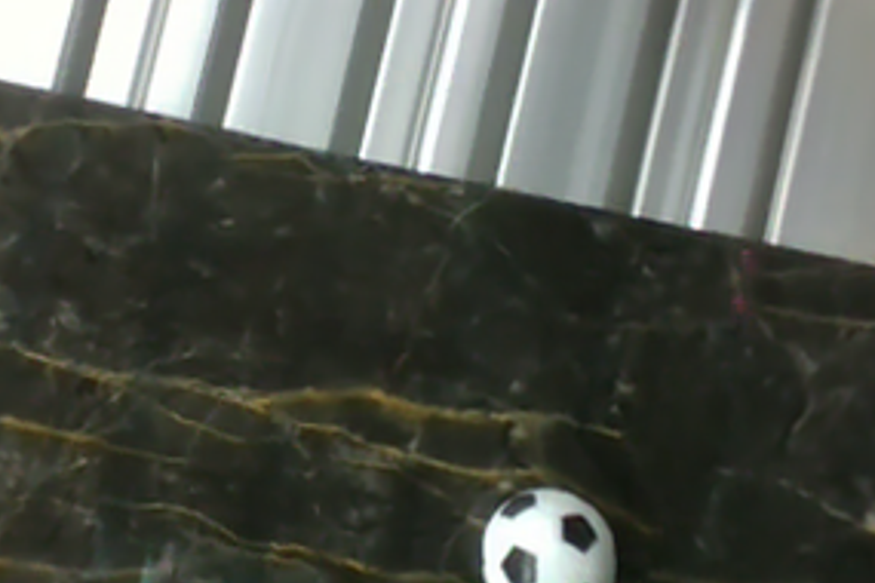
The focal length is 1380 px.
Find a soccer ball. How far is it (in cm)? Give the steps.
Location: (548, 538)
Opposite edges: (483, 558), (615, 558)
Apparent size = 615 − 483 = 132 px
Physical size ≈ 3.4 cm
Distance from the camera = focal length × physical size / apparent size = 1380 × 3.4 / 132 = 35.5 cm
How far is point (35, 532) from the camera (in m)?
0.380
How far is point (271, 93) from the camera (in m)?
0.392
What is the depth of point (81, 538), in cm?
38.0
